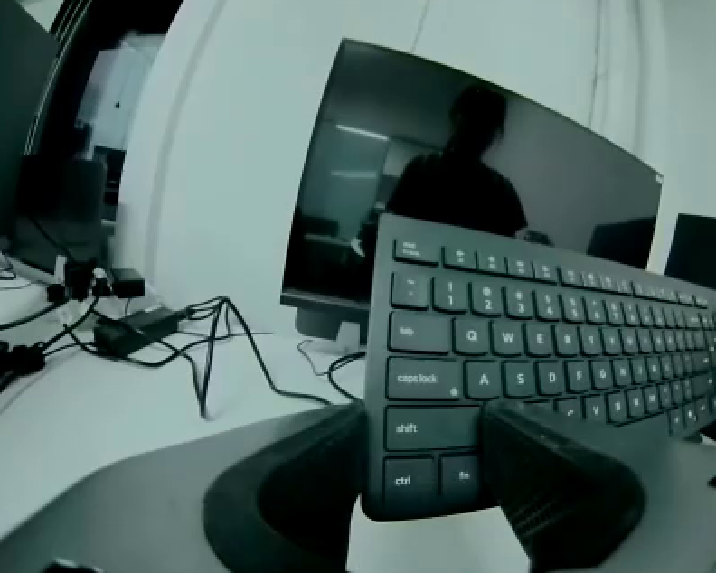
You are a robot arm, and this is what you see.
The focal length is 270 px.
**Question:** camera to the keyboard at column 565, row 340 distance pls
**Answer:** 0.096 metres

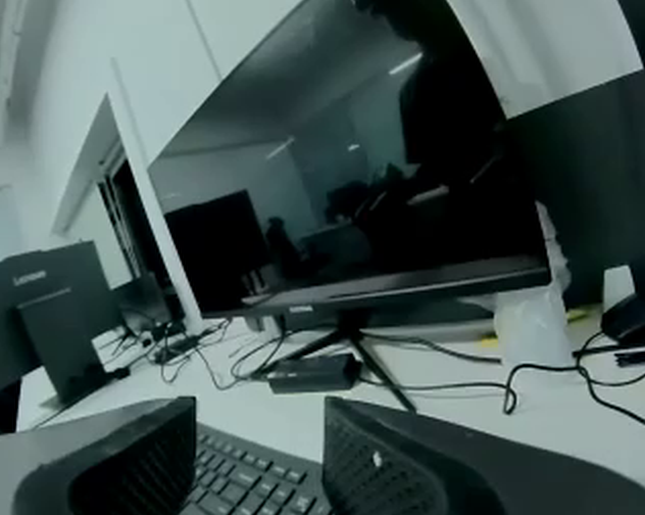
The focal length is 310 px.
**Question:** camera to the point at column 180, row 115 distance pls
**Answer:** 0.798 metres

